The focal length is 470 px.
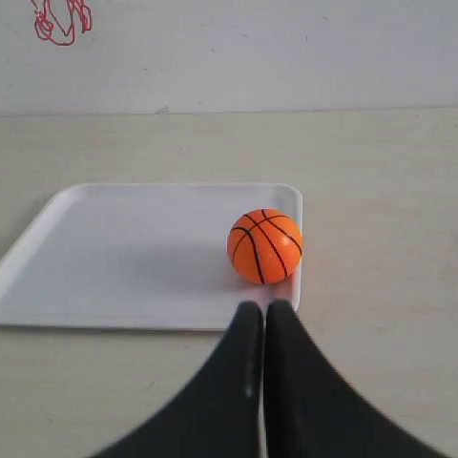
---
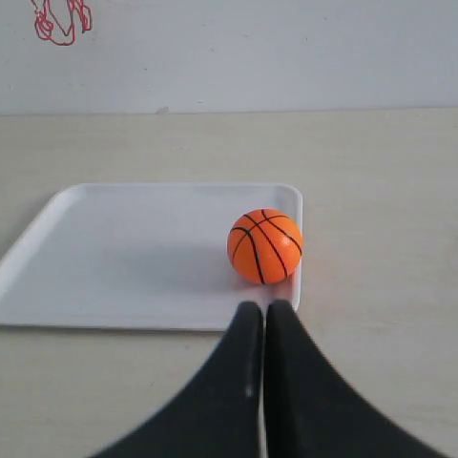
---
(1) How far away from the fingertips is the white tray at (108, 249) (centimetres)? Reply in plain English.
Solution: From the fingertips, the distance to the white tray at (108, 249) comes to 35.0 centimeters.
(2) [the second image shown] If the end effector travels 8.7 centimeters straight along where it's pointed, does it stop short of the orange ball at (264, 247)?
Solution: Yes.
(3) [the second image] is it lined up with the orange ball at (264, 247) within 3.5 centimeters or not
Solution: No.
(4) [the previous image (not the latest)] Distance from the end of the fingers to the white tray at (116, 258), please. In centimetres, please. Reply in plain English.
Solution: The distance from the fingertips to the white tray at (116, 258) is 33.5 centimeters.
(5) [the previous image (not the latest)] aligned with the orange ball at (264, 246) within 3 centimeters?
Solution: No.
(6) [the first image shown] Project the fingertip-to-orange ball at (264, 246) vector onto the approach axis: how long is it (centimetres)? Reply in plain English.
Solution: Along where the gripper points, the separation between its tips and the orange ball at (264, 246) is 21.6 centimeters.
